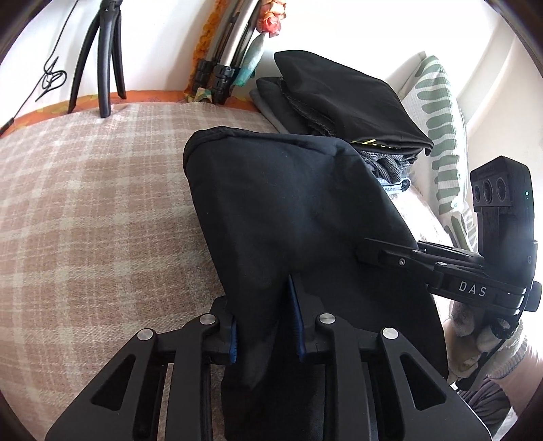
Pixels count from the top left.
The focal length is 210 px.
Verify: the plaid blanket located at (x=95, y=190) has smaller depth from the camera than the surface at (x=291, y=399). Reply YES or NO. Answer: NO
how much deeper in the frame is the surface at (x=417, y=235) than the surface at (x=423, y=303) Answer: Seen from the camera, the surface at (x=417, y=235) lies further off than the surface at (x=423, y=303) by about 7.3 inches.
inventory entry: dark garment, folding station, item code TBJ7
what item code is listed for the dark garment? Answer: it's TBJ7
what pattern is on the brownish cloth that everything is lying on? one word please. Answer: checked
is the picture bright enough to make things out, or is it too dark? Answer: it's bright enough, with the background near the top looking quite washed out.
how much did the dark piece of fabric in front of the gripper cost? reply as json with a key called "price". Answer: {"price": "can't tell from the photo"}
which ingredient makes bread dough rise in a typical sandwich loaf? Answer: yeast
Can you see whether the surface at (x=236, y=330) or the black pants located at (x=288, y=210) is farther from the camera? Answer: Between the surface at (x=236, y=330) and the black pants located at (x=288, y=210), the one lying at greater depth is the black pants located at (x=288, y=210).
